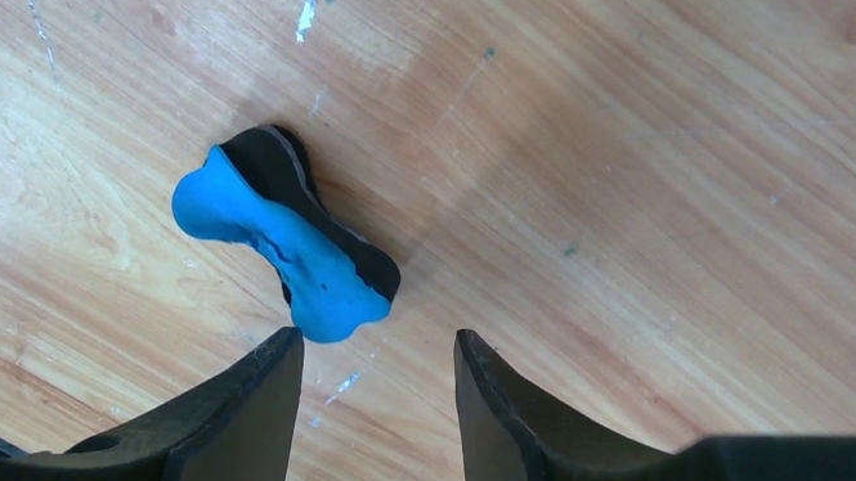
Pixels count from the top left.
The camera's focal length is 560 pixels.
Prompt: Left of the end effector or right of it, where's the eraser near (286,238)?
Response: left

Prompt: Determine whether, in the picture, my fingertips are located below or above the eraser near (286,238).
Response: below

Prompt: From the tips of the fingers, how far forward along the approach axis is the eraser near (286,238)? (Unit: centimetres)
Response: 3.0 centimetres

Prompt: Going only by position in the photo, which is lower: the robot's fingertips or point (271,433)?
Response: point (271,433)

